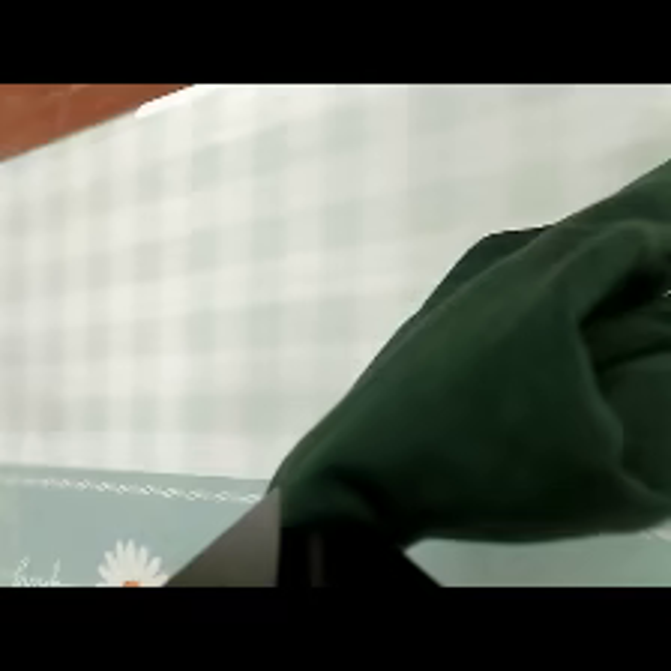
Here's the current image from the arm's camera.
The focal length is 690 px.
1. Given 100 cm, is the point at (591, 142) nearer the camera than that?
yes
